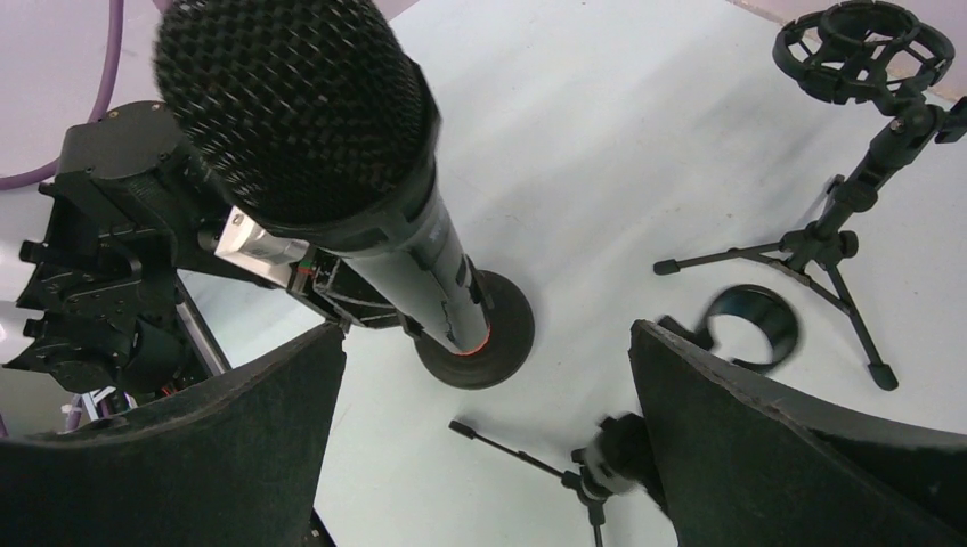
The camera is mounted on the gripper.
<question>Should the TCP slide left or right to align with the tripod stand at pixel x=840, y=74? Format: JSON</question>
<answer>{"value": "right"}</answer>
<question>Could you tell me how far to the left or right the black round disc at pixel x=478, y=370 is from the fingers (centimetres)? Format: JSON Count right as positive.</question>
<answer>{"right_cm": -0.8}</answer>
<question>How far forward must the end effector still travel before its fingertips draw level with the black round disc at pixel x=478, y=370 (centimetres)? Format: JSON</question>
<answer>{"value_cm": 12.5}</answer>
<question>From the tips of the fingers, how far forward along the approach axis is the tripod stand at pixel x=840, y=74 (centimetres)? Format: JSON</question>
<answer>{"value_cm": 20.5}</answer>
